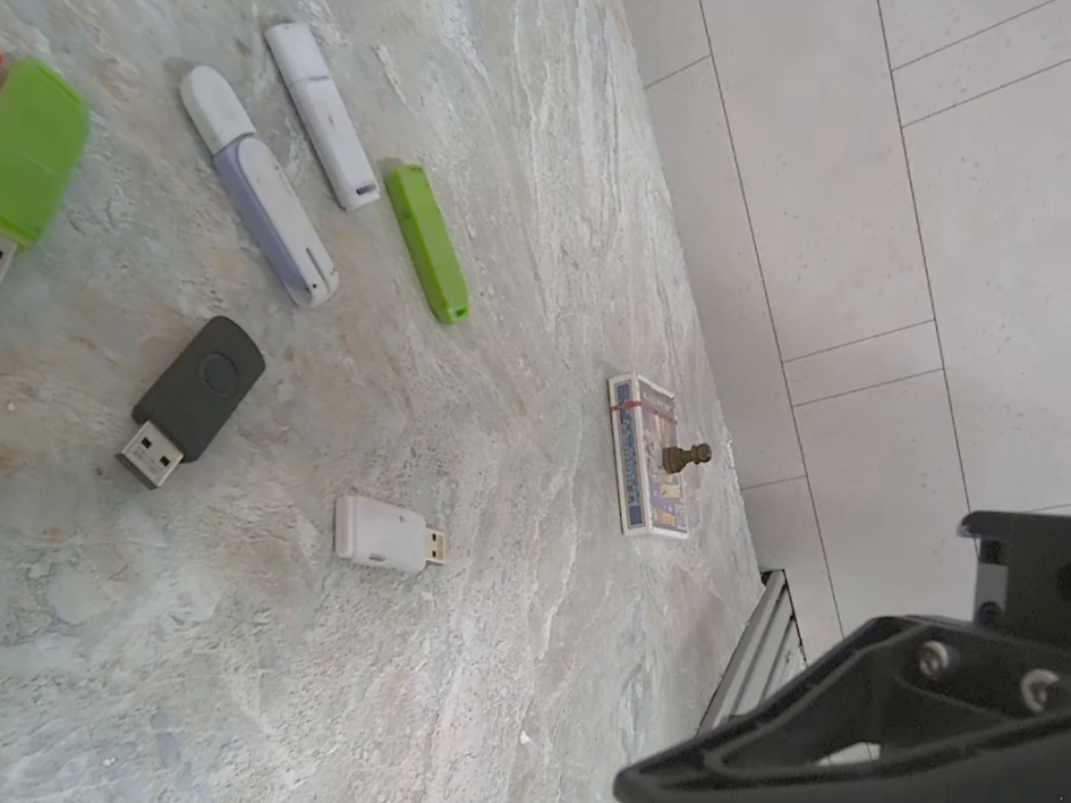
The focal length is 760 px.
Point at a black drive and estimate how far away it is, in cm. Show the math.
Position in the image: (196, 399)
Opposite edges: (135, 470), (246, 336)
Size in the image = √((246 - 135)² + (470 - 336)²) = 174 px
Physical size ≈ 4.7 cm
Depth = focal length · physical size / size in the image = 760 · 4.7 / 174 = 20.5 cm
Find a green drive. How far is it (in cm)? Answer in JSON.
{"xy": [13, 161], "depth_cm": 16.7}
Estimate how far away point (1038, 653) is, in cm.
12.6
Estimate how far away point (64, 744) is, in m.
0.164
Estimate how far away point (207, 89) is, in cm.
21.6
